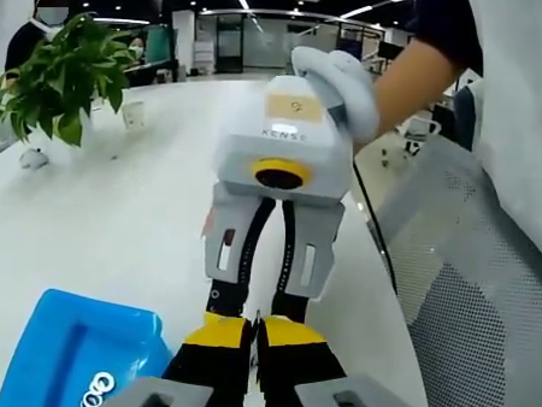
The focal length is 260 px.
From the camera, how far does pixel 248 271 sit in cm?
16.1

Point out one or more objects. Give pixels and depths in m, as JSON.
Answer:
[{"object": "potted plant", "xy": [60, 82], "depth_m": 0.285}]

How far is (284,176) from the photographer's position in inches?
4.60

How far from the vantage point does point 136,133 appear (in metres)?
0.631

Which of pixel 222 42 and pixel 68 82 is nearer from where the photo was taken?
pixel 68 82

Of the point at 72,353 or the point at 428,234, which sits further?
the point at 428,234

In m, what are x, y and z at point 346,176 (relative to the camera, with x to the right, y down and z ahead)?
(0.039, -0.014, 0.127)

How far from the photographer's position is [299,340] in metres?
0.088

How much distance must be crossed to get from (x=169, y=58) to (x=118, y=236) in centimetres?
163.1

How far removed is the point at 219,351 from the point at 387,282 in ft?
0.810

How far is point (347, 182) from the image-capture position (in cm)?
13.2

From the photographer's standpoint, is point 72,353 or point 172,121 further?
point 172,121

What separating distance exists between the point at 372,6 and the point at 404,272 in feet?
20.524

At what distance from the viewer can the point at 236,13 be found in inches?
197.19

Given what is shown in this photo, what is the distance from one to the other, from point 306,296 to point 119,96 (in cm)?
57.3

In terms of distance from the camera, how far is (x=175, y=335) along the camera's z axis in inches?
7.81

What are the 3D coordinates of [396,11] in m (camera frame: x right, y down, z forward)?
(2.945, -4.293, 3.987)

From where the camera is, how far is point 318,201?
0.156 metres
